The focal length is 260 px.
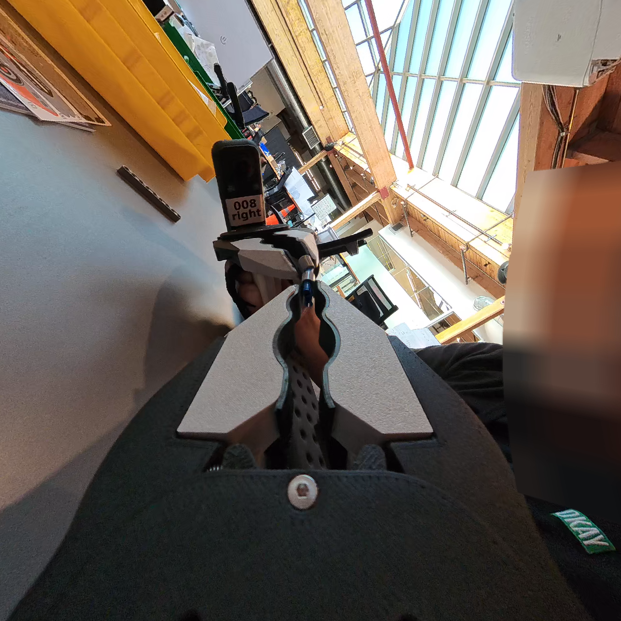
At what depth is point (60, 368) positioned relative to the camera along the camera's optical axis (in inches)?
4.95

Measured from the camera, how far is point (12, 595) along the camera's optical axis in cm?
8.0

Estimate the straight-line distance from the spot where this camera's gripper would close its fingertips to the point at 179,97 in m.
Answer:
0.379

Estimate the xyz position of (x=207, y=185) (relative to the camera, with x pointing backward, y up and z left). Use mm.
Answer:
(-534, 255, 211)

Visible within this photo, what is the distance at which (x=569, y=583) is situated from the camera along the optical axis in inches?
8.63

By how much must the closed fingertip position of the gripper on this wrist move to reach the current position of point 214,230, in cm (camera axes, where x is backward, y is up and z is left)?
(-26.8, 11.5, 15.4)

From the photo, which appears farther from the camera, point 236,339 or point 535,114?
point 535,114

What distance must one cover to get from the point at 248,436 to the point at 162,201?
0.321 m

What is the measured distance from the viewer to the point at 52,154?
0.665ft

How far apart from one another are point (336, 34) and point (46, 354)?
6.975 m

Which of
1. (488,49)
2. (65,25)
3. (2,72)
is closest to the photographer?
(2,72)

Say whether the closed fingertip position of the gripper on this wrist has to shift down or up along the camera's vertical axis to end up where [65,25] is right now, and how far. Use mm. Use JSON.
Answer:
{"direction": "up", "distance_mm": 301}

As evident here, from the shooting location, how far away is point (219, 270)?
1.135 feet

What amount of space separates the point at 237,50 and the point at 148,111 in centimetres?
358.4

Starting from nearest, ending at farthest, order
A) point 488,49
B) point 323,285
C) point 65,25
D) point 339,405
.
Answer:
point 339,405 → point 323,285 → point 65,25 → point 488,49

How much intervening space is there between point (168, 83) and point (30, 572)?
18.38 inches

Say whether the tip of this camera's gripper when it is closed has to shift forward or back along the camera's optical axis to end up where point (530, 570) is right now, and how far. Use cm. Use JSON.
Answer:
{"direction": "back", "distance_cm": 10.9}

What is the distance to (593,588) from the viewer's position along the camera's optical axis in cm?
21.2

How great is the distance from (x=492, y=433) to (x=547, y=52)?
2.505 metres

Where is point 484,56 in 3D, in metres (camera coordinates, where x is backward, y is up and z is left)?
(-4.499, 4.382, -3.013)

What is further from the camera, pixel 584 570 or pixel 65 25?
pixel 65 25

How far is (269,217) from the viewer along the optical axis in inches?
185.43

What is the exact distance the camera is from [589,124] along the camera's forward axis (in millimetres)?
2387

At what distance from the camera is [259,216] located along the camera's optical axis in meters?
0.291

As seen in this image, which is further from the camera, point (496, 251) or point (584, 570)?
point (496, 251)

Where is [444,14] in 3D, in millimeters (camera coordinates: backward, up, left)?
(-4801, 5463, -2465)

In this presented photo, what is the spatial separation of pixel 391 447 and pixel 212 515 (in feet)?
0.131
